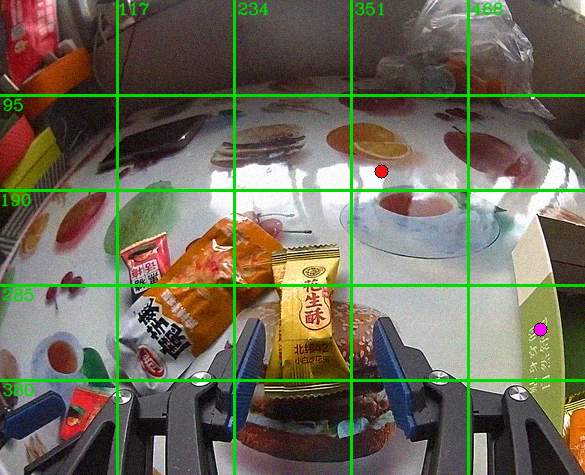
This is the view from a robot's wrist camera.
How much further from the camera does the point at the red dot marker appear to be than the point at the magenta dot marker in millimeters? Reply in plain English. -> The point at the red dot marker is 123 millimeters farther back.
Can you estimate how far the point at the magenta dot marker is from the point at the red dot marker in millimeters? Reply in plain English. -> Best guess: 160 millimeters.
